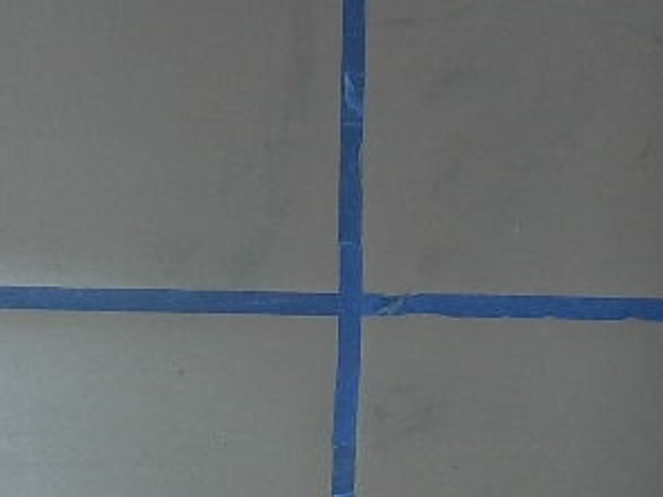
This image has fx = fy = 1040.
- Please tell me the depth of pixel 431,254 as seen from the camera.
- Its depth is about 17.9 inches.
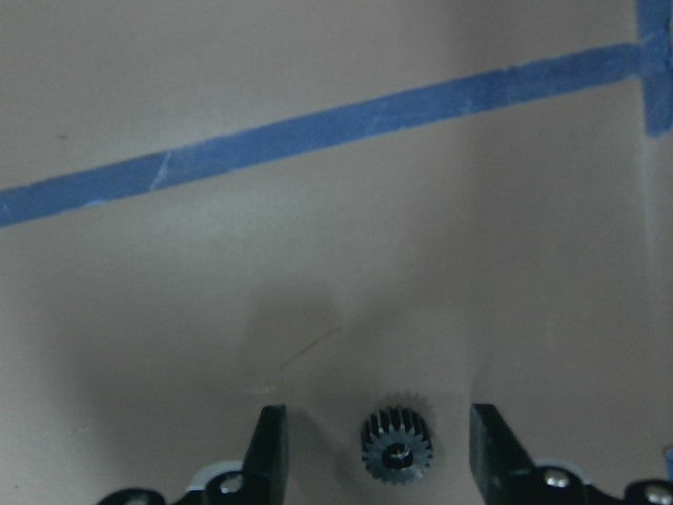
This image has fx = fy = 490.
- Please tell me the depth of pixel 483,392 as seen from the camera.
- Its depth is about 6.1 inches.
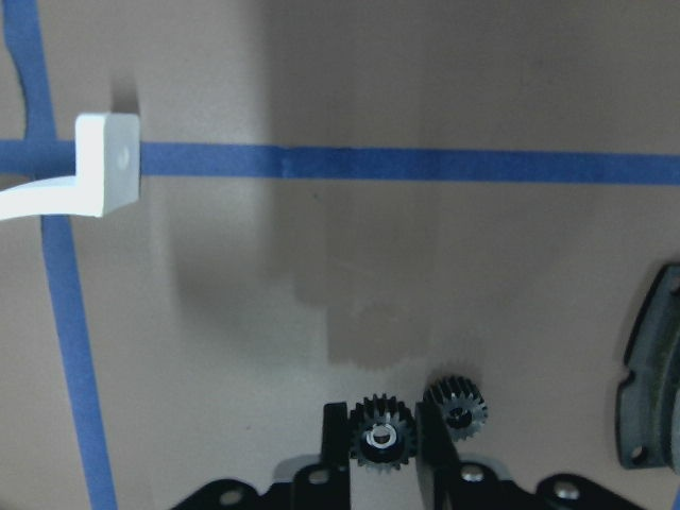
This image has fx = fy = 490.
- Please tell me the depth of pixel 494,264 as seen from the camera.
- Its depth is about 6.7 inches.
